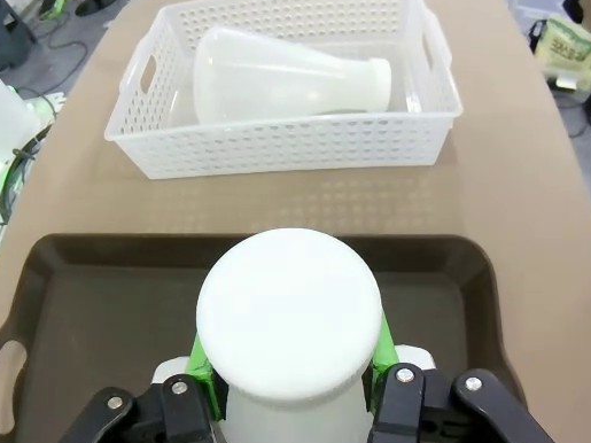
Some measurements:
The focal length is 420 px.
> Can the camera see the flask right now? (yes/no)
Yes.
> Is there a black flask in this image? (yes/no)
No.
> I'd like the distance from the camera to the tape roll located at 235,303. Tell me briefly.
I can't find the tape roll in this picture.
